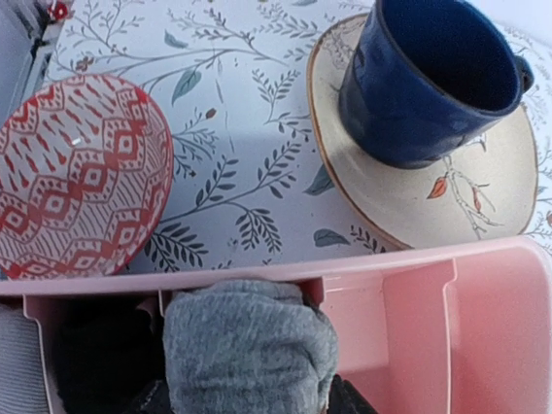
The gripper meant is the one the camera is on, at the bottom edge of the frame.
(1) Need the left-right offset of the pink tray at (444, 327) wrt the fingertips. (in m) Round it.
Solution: For the pink tray at (444, 327): 0.09 meters to the right.
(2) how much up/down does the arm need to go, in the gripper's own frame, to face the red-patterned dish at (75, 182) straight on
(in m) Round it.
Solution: That's 0.03 meters up, gripper frame.
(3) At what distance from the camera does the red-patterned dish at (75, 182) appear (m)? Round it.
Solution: Roughly 0.19 meters.
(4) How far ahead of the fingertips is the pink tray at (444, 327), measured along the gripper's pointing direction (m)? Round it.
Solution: Around 0.03 meters to go.
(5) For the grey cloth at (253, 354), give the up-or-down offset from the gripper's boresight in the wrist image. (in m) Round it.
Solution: Jog 0.01 meters up.
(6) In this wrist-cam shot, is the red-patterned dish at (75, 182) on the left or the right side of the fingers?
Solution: Easy: left.
